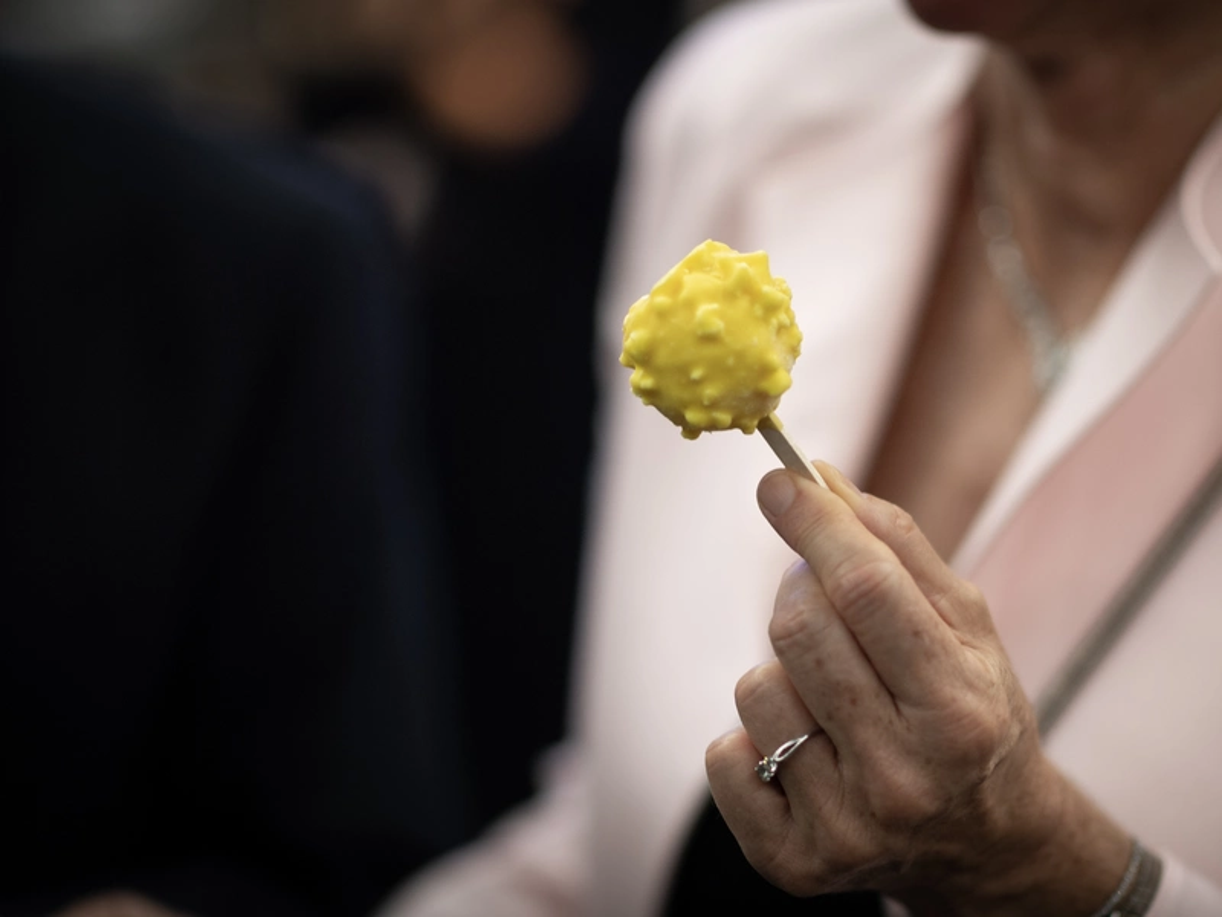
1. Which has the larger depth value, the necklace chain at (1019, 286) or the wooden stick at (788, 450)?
the necklace chain
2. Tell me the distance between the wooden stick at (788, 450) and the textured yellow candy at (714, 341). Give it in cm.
3.2 centimeters
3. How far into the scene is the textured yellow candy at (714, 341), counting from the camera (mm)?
412 millimeters
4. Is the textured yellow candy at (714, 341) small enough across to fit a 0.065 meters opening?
yes
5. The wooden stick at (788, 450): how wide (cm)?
0.6 centimeters
